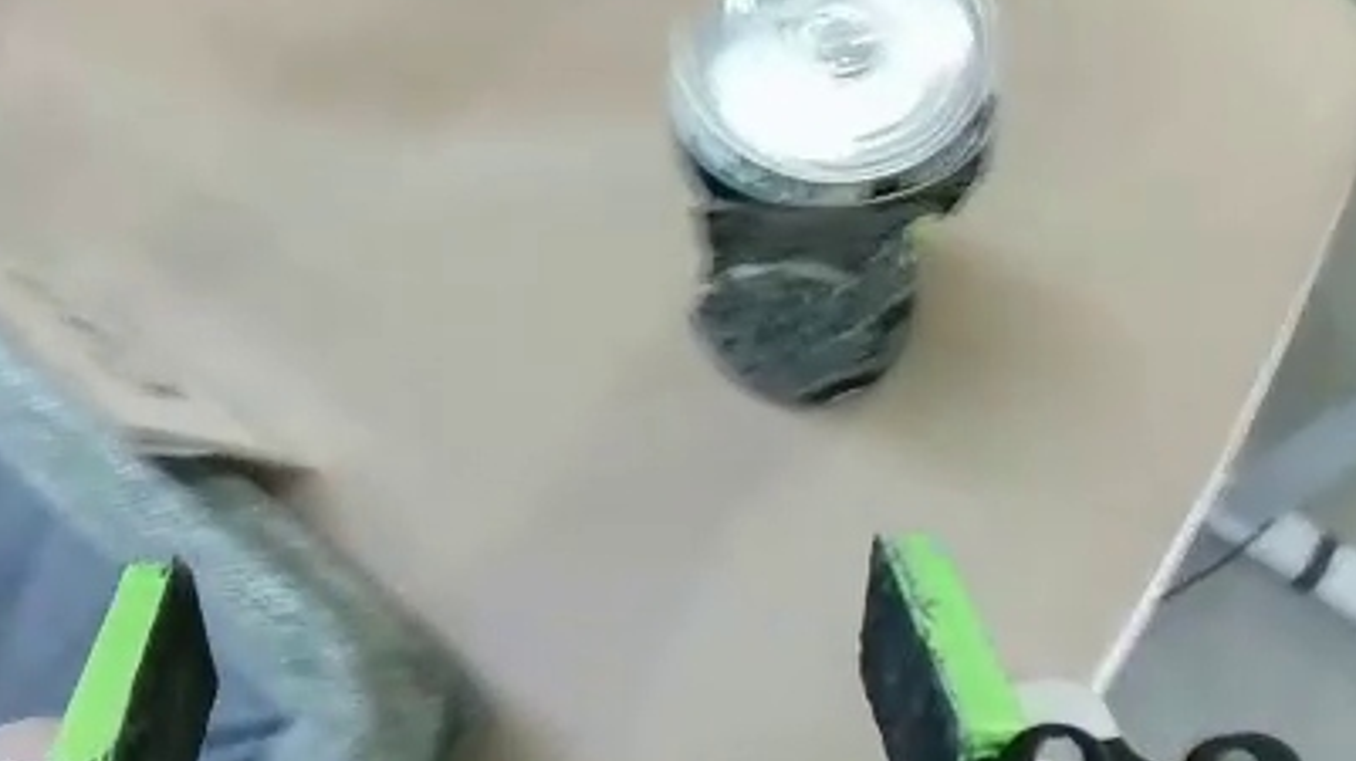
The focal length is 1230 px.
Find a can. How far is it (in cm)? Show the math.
Position in the image: (840, 79)
Opposite edges: (684, 155), (989, 155)
Apparent span = 989 - 684 = 305 px
Physical span ~ 5.3 cm
Distance from the camera = focal length * physical span / apparent span = 1230 * 5.3 / 305 = 21.4 cm
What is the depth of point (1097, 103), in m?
0.319
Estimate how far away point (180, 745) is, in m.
0.120
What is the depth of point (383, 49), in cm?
38.1
